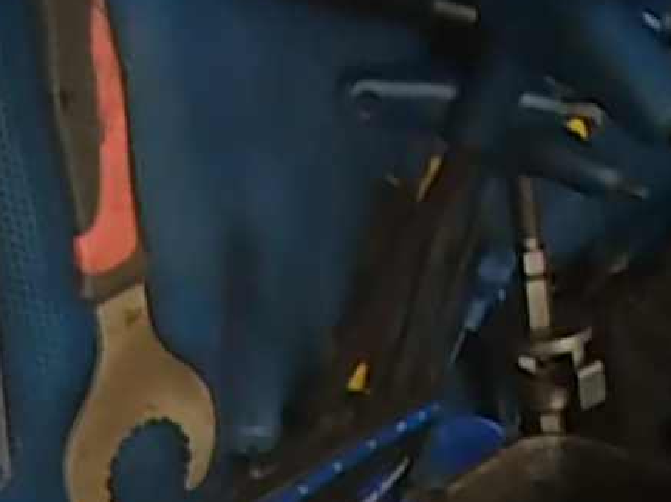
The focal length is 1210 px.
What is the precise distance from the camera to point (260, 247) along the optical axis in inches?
20.87

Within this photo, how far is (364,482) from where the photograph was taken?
581 mm

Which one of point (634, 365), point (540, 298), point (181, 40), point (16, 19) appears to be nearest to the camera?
point (16, 19)

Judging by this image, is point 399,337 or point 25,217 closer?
point 25,217

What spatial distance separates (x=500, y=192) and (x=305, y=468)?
156 millimetres

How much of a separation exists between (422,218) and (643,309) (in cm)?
25.6

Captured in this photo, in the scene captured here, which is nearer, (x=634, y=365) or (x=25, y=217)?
(x=25, y=217)

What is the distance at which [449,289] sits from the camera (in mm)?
632

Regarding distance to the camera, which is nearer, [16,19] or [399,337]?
[16,19]

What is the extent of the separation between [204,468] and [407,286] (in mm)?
126

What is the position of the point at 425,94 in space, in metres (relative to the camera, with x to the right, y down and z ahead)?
(0.035, -0.061, 0.471)

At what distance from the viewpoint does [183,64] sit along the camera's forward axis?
1.680 ft

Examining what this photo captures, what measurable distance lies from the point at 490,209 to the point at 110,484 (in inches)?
8.53

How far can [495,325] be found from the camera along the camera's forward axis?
710 mm

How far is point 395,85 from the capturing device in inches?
18.27

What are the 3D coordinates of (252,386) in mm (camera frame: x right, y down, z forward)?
(-30, 50, 449)

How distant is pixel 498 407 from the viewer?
716 millimetres

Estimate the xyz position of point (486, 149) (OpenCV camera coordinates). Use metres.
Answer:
(0.065, -0.044, 0.518)

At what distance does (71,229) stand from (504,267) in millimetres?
226

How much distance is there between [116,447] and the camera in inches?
19.85

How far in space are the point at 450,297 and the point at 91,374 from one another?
22.0cm

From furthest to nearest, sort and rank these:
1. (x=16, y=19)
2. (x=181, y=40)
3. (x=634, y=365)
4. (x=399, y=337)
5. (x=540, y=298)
(x=634, y=365)
(x=540, y=298)
(x=399, y=337)
(x=181, y=40)
(x=16, y=19)

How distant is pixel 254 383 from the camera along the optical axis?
17.75 inches
